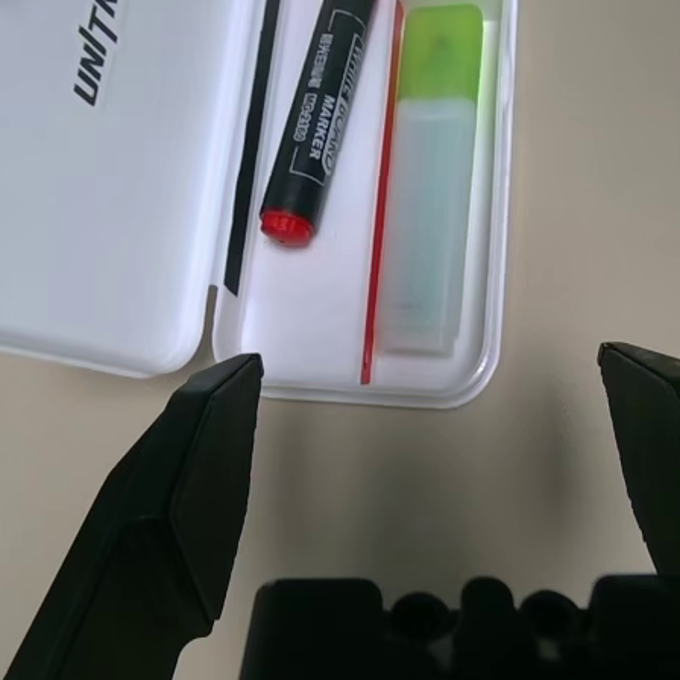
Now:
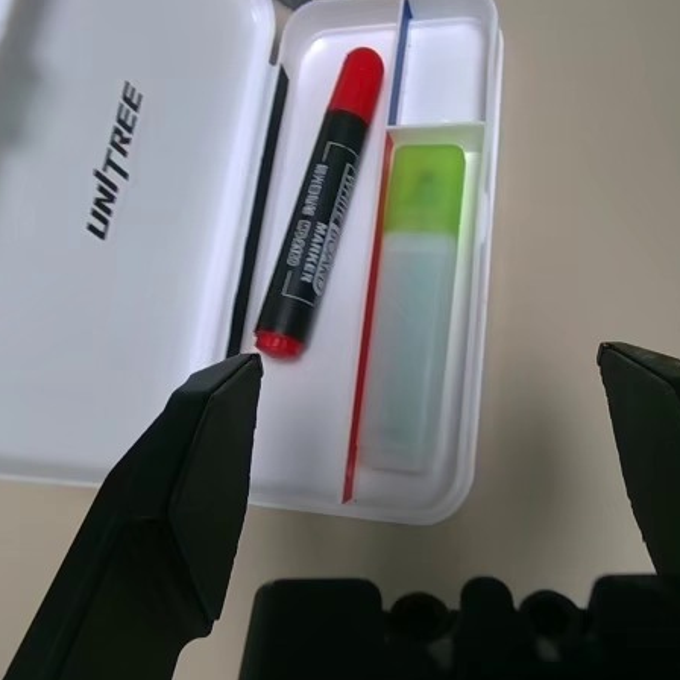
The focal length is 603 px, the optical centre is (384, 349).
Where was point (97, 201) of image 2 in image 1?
[84, 61]
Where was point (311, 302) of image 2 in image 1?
[321, 181]
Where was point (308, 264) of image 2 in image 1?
[316, 140]
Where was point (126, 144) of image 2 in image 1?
[113, 3]
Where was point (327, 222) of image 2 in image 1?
[335, 95]
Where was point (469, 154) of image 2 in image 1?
[487, 21]
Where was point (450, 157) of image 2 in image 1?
[466, 17]
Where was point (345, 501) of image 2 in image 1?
[362, 385]
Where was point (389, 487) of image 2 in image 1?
[409, 369]
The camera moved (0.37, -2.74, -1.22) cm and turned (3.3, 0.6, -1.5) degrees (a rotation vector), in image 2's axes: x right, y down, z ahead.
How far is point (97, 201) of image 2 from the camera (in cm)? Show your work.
In image 1: (84, 61)
Lens distortion: small
Corrected for the turn = (84, 61) rotated by (-3.3, -0.6, 1.5) degrees = (91, 94)
Parallax in y = 94 - 201 = -107 px
Pixels from centre = 94 - 349 = -255 px
Depth = (focal length * move down - pixels from centre * move ahead) / parallax = (603 * (-2.74) - (-255) * (-1.22)) / (-107) = (-1652.22 - 311.1) / (-107) = -1963.32 / (-107) = 18.3 cm
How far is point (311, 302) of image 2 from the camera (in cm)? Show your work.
In image 1: (321, 181)
Lens distortion: small
Corrected for the turn = (321, 181) rotated by (-3.3, -0.6, 1.5) degrees = (319, 216)
Parallax in y = 216 - 302 = -86 px
Pixels from centre = 216 - 349 = -133 px
Depth = (focal length * move down - pixels from centre * move ahead) / parallax = (603 * (-2.74) - (-133) * (-1.22)) / (-86) = (-1652.22 - 162.26) / (-86) = -1814.48 / (-86) = 21.1 cm
